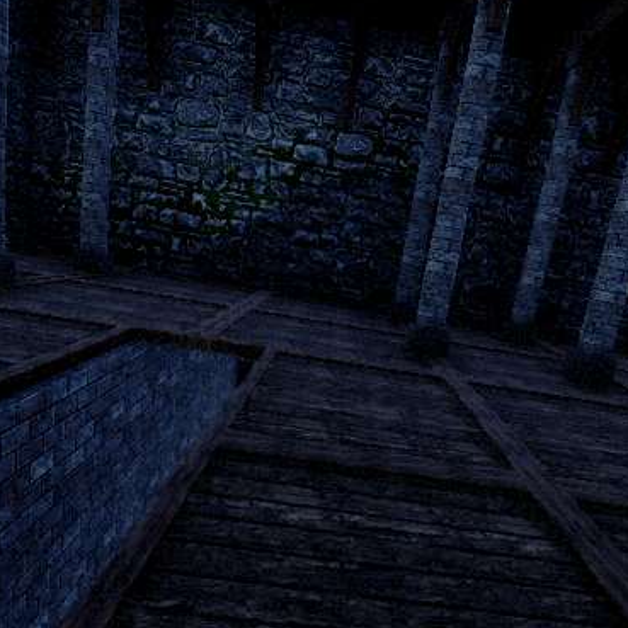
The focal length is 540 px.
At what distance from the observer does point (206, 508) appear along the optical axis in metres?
2.57

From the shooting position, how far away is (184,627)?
1.75 metres

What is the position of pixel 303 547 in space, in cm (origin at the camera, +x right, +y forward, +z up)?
(-4, 232, -104)

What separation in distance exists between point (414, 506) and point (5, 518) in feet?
9.97

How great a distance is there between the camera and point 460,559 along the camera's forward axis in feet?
7.76

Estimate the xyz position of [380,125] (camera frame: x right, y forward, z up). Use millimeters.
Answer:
(1582, 12945, 4185)

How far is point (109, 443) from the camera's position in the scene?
585 centimetres

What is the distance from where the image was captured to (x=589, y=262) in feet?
41.1

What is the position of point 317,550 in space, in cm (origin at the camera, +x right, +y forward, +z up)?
(2, 231, -106)

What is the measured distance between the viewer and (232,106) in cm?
1309

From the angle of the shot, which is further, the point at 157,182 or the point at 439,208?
the point at 157,182

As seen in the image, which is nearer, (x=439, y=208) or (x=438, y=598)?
(x=438, y=598)

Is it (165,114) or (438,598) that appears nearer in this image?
(438,598)

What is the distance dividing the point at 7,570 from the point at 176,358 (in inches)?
162

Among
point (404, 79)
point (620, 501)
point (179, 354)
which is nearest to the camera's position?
point (620, 501)

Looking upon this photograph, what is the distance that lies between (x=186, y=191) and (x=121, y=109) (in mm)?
2137

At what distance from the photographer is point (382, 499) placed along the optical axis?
2889 millimetres

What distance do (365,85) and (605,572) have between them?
12.2 m

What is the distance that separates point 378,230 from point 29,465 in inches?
388

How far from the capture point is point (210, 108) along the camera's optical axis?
13.1m

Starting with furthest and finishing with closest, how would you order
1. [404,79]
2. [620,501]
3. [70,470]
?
[404,79], [70,470], [620,501]

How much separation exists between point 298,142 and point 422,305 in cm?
693

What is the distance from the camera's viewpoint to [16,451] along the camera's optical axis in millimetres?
4071
